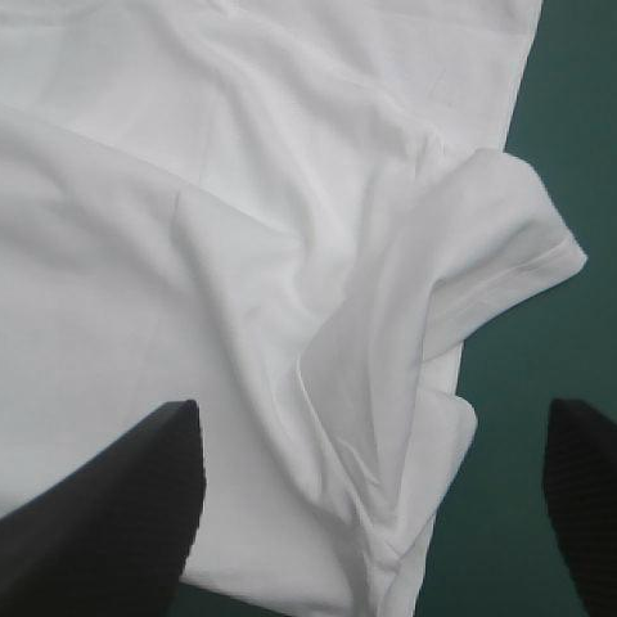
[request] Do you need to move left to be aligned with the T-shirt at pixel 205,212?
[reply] yes
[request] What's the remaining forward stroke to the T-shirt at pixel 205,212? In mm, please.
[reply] 197 mm
